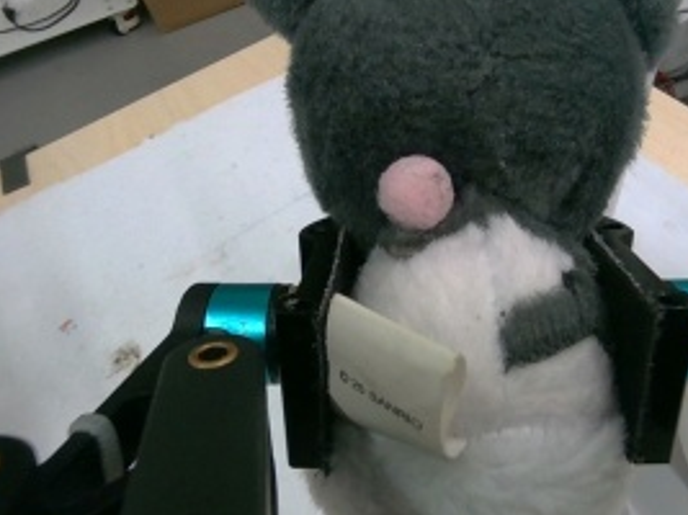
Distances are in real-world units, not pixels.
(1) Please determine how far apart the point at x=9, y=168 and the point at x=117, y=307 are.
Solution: 21.5 centimetres
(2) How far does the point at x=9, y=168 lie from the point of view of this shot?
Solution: 48.9 centimetres
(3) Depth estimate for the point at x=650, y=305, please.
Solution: 7.2 centimetres
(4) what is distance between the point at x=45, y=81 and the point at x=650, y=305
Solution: 191.0 centimetres
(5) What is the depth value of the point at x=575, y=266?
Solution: 7.7 centimetres
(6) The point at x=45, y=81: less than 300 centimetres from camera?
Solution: yep
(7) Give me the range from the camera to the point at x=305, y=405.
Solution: 7.9 centimetres
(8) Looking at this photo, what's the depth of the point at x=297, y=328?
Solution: 7.7 centimetres
